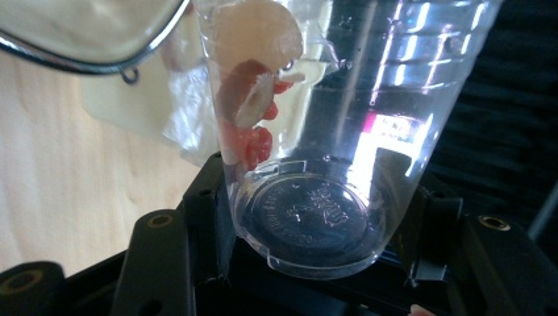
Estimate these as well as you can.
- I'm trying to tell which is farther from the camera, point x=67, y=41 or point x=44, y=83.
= point x=44, y=83
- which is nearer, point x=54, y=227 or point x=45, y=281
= point x=45, y=281
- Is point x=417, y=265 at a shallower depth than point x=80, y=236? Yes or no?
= Yes
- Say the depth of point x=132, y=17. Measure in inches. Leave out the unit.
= 3.8
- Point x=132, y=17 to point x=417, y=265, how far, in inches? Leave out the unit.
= 4.7
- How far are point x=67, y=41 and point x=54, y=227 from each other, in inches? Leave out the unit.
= 8.5
